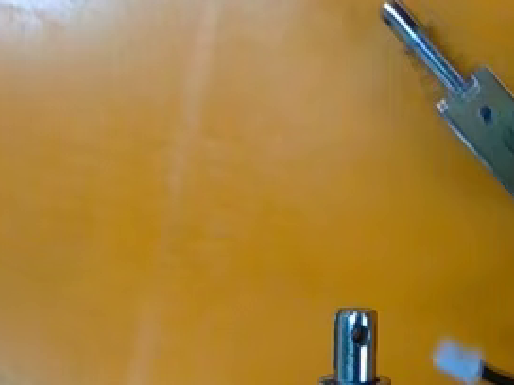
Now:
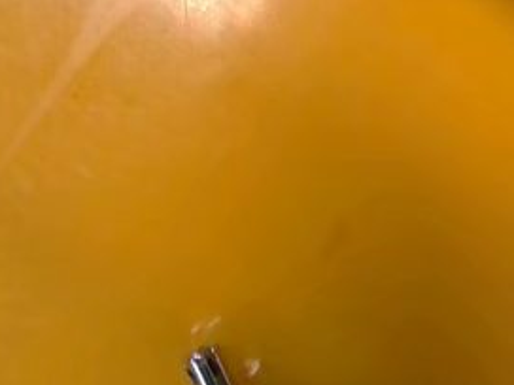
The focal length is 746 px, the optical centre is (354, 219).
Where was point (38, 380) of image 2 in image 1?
[293, 66]
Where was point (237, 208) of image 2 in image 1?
out of view
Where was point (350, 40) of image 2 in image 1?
out of view
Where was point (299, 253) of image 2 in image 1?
out of view
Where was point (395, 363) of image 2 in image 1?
out of view
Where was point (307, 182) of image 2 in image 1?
out of view
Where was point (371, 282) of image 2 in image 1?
out of view
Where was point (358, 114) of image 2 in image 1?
out of view
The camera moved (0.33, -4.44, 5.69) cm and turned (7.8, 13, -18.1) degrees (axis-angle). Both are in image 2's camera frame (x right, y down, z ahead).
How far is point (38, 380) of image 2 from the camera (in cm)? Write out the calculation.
Match in image 1: (293, 66)
Lens distortion: small
With the camera's turn undone = (293, 66) rotated by (-7.8, -13, 18.1) degrees = (159, 126)
Shift in y = 126 - 380 = -254 px
Pixels from centre = 126 - 219 = -93 px
Depth = (focal length * move down - pixels from centre * move ahead) / shift = (746 * (-4.44) - (-93) * 5.69) / (-254) = (-3312.24 - (-529.17)) / (-254) = -2783.07 / (-254) = 11.0 cm
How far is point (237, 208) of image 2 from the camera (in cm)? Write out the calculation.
Match in image 1: out of view, so can't triangulate
Depth by eye ≈ 11.0 cm
